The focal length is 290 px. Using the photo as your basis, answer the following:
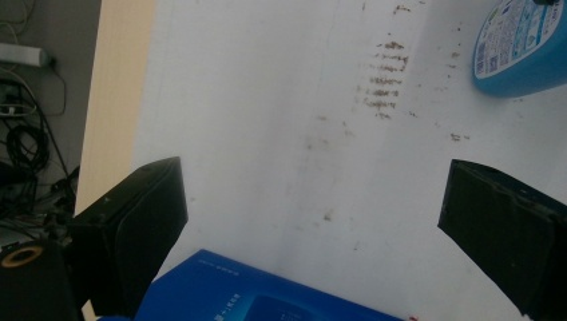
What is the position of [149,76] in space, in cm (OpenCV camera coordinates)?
(-15.7, -9.8, 33.6)

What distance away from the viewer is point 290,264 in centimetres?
31.7

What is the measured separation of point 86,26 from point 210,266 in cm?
126.9

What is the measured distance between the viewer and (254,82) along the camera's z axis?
1.009 ft

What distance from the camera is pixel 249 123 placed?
0.31 metres

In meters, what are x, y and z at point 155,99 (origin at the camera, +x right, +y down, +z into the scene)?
(-0.149, -0.071, 0.337)

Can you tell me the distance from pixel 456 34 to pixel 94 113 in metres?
0.43

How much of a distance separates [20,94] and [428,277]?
63.51 inches

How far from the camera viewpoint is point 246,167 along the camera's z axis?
319 mm

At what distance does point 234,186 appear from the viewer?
0.32 metres

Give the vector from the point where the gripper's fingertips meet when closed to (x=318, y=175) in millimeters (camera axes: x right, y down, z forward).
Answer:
(27, 8, 188)

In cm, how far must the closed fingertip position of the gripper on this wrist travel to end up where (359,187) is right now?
19.3

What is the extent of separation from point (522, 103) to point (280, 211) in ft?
0.81

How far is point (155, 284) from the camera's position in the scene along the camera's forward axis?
25.7 centimetres

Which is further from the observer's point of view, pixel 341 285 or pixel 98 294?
pixel 341 285

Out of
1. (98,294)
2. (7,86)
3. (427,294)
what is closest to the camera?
(98,294)

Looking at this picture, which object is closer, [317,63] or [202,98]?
[317,63]

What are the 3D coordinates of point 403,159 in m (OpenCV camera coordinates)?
(0.116, -0.001, 0.281)

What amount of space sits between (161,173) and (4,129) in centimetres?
164.1

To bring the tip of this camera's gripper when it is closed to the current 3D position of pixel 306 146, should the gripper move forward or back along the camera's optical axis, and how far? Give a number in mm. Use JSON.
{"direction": "forward", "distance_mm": 188}

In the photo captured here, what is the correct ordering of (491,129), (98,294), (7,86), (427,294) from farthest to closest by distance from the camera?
(7,86) > (427,294) > (491,129) > (98,294)

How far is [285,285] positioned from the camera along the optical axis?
0.30 m

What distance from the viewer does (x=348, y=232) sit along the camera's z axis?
30.0 cm

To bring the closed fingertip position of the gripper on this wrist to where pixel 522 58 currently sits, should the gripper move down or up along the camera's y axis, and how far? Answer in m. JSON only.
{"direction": "up", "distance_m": 0.073}

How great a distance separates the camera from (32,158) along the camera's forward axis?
1.23 metres

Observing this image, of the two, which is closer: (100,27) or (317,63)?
(317,63)

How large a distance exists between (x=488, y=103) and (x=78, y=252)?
0.31 m
